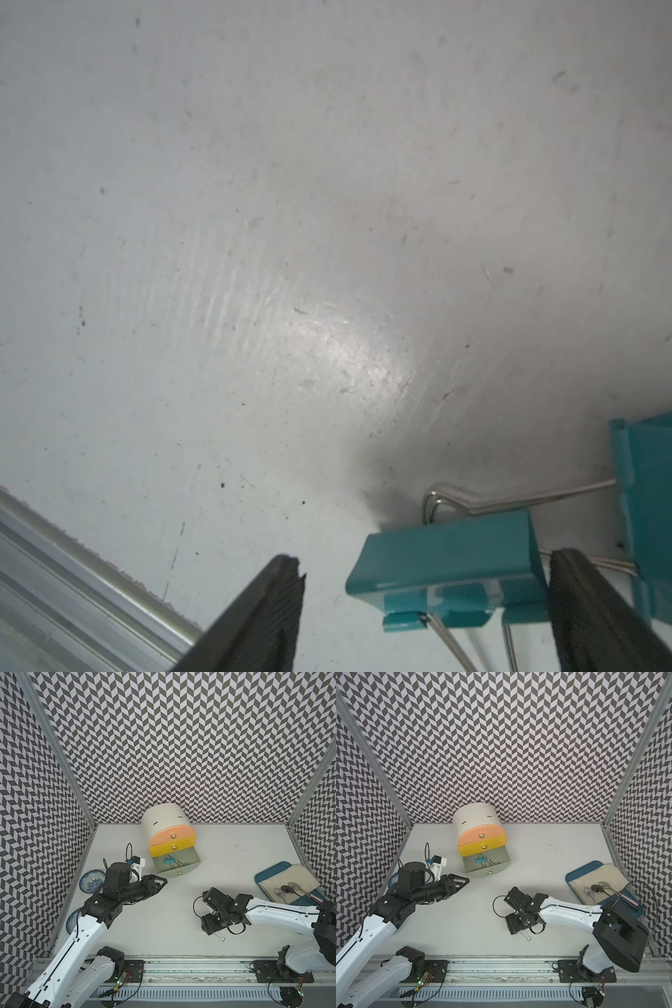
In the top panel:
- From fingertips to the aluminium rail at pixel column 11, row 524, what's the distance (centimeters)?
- about 18.3 centimeters
